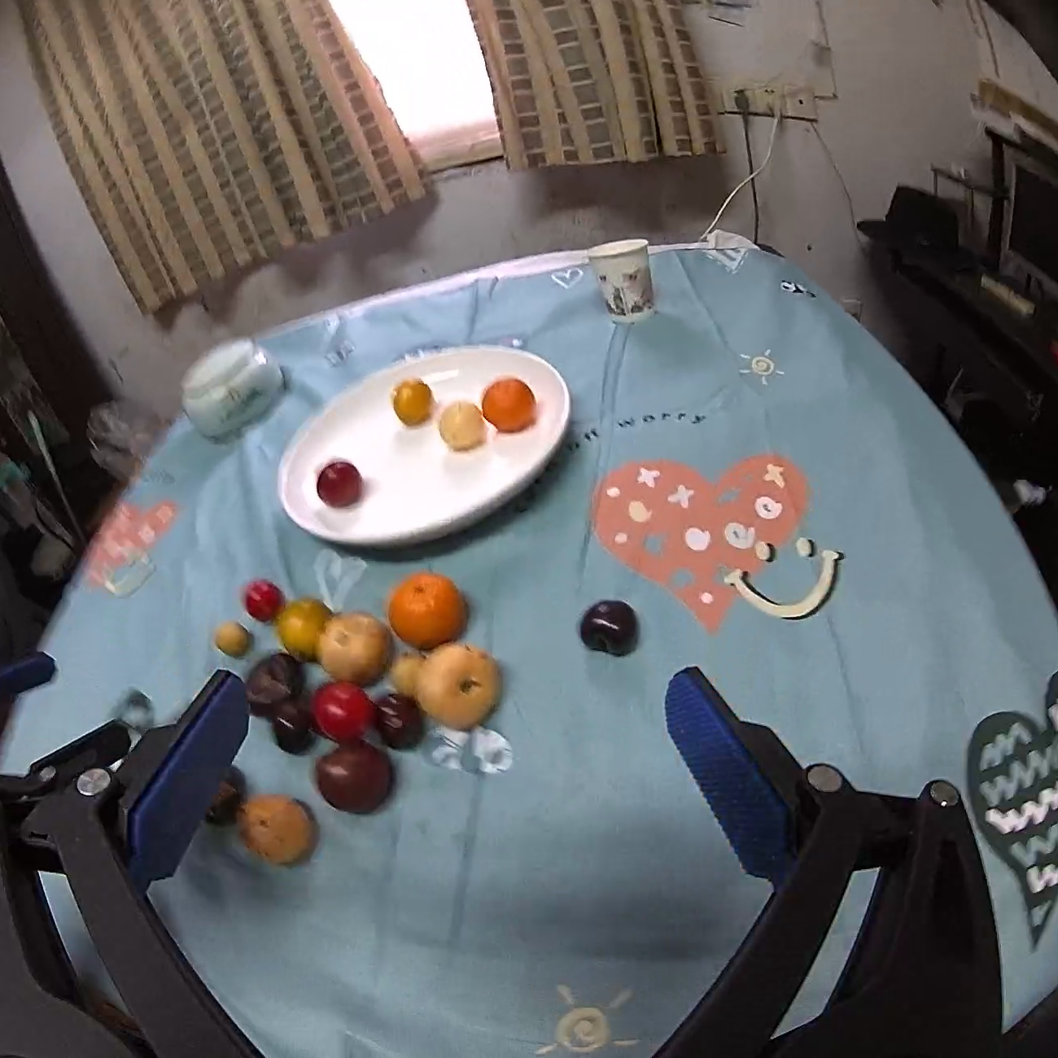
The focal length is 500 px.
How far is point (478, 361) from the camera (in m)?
0.467
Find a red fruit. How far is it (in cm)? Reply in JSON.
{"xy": [342, 706], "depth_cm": 23.8}
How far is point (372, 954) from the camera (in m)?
0.179
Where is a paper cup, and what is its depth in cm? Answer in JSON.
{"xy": [622, 266], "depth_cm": 43.6}
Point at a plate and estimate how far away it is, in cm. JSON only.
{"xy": [423, 490], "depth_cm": 38.9}
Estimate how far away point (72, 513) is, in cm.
140.6
